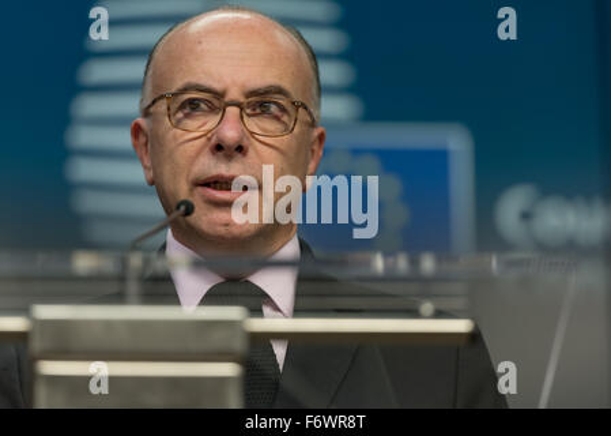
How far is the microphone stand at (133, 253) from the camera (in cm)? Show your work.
Edge pixels: (187, 199), (125, 302)
Physical size across the line of sight ~ 9.7 cm
Apparent size = sqrt((187 - 125)**2 + (302 - 199)**2) = 120 px
Focal length ~ 3810 px
Depth = focal length * physical size / apparent size = 3810 * 9.7 / 120 = 308.0 cm
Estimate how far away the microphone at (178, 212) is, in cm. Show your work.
Edge pixels: (129, 244), (194, 205)
Physical size across the line of sight ~ 6.1 cm
Apparent size = sqrt((194 - 129)**2 + (244 - 205)**2) = 76 px
Depth = focal length * physical size / apparent size = 3810 * 6.1 / 76 = 305.8 cm
